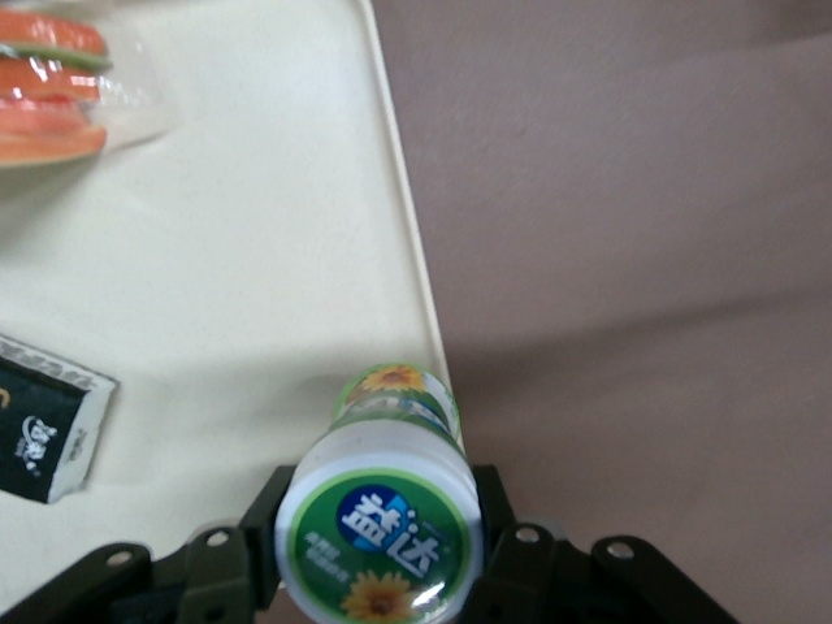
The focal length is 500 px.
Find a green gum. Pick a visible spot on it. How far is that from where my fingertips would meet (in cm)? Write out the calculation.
Where the fingertips would meet: pixel (390, 484), depth ≈ 15.5 cm
Green gum: pixel (380, 519), depth ≈ 12.1 cm
Ahead = object depth - fingertip depth = 12.1 - 15.5 = -3.4 cm
Right of the fingertips ≈ 0.0 cm
Down from the fingertips ≈ -0.3 cm
Distance = √(ahead² + right² + down²) = √((-3.4)² + 0.0² + (-0.3)²) = 3.4 cm
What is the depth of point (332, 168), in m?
0.22
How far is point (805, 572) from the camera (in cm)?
23.8
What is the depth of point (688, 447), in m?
0.23
